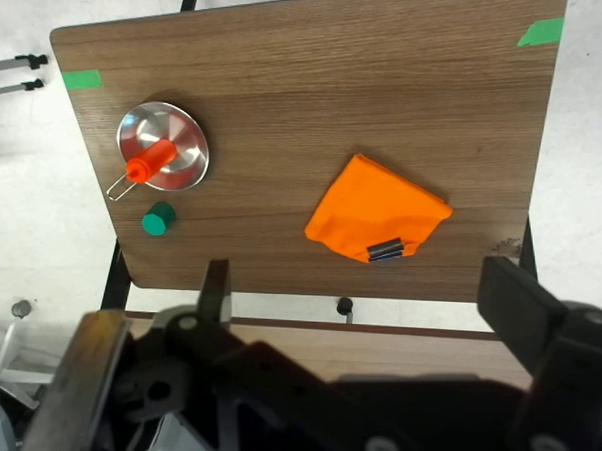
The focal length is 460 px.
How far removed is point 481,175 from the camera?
2.017 ft

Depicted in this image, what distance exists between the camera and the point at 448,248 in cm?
68.3

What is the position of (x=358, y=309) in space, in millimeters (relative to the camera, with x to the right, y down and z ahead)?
(204, 300, 1657)

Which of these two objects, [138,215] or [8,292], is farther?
[8,292]

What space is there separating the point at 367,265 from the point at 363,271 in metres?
0.014

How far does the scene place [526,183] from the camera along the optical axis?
23.96 inches

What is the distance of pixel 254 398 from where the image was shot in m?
0.086

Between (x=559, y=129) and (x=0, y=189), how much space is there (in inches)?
75.79

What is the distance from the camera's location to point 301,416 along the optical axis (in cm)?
8.0

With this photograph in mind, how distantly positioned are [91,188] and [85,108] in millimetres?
1098

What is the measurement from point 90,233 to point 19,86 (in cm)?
60.8

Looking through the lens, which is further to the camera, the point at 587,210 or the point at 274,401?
the point at 587,210

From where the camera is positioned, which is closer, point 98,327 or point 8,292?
point 98,327

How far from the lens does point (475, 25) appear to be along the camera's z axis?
52.6 cm

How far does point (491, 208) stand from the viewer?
2.090 ft

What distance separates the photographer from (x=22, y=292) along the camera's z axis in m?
2.055

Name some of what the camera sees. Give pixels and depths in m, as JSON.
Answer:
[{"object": "small black clip", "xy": [385, 249], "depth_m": 0.643}]

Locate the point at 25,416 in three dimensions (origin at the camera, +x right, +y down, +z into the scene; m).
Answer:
(-1.327, 0.924, 2.147)
